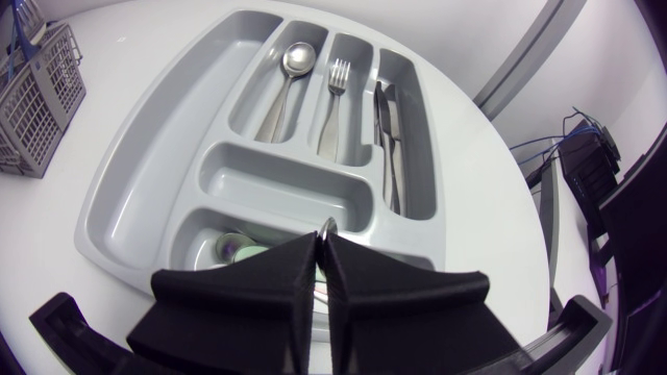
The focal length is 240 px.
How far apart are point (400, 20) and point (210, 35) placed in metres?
0.51

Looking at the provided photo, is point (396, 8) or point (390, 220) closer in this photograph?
point (390, 220)

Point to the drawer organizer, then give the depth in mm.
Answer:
(137, 177), 162 mm

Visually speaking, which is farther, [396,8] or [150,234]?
[396,8]

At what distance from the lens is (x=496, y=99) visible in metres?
0.41

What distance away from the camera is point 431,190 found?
196mm

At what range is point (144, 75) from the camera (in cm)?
23.0

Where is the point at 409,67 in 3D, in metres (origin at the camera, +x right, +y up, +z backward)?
(0.125, 0.160, -0.307)

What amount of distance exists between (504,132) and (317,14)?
2.638 feet

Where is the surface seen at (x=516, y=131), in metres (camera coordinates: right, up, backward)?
(0.770, 0.175, -0.706)

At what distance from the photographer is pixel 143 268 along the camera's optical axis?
0.13 meters

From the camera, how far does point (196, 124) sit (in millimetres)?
212

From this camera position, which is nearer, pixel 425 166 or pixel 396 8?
pixel 425 166

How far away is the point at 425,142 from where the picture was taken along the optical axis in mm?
227

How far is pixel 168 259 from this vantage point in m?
0.12

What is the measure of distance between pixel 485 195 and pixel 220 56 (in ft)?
1.37

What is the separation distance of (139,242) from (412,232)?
0.706 feet

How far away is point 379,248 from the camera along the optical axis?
15.6cm
